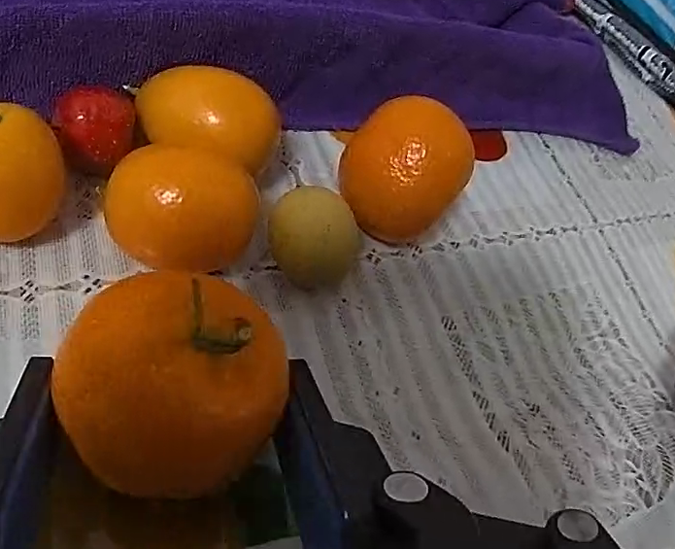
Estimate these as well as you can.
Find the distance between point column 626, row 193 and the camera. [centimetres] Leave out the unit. 25.0
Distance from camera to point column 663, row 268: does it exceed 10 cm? yes
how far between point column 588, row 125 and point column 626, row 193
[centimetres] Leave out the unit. 3.6
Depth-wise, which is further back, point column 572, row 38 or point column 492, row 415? point column 572, row 38
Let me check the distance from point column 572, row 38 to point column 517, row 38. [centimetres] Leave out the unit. 4.4
